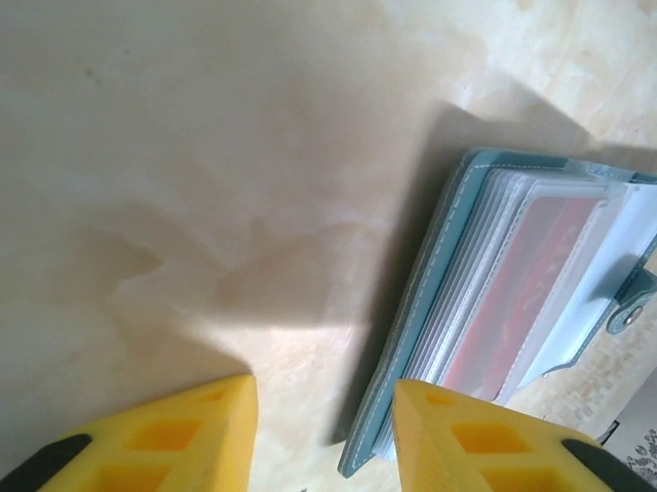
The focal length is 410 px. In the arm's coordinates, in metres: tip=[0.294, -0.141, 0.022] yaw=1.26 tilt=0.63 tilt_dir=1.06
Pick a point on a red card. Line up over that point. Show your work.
Red card: at (524, 287)
Where the gripper would land: (302, 369)
Error right in the picture ≈ 0.065 m
Error up in the picture ≈ 0.007 m
Picture right, in the arm's axes = (cos(yaw), sin(yaw)) = (cos(1.26), sin(1.26)) = (0.306, 0.952)
Picture up, in the arm's axes = (-sin(yaw), cos(yaw)) = (-0.952, 0.306)
Move = error right * picture right + error up * picture up = 0.065 * (0.306, 0.952) + 0.007 * (-0.952, 0.306) = (0.013, 0.064) m
Goal = tip + move = (0.294, -0.141) + (0.013, 0.064) = (0.307, -0.077) m
Length of the move = sqrt(0.013^2 + 0.064^2) = 0.065 m
Lined up already (within 0.02 m)? 0.065 >= 0.02, so no
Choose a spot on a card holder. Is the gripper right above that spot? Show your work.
Card holder: at (452, 309)
Where the gripper would land: (302, 369)
Error right in the picture ≈ 0.035 m
Error up in the picture ≈ 0.013 m
Picture right, in the arm's axes = (cos(yaw), sin(yaw)) = (cos(1.26), sin(1.26)) = (0.306, 0.952)
Picture up, in the arm's axes = (-sin(yaw), cos(yaw)) = (-0.952, 0.306)
Move = error right * picture right + error up * picture up = 0.035 * (0.306, 0.952) + 0.013 * (-0.952, 0.306) = (-0.002, 0.037) m
Goal = tip + move = (0.294, -0.141) + (-0.002, 0.037) = (0.292, -0.104) m
Length of the move = sqrt((-0.002)^2 + 0.037^2) = 0.037 m
Lined up (within 0.02 m)? 0.037 >= 0.02, so no
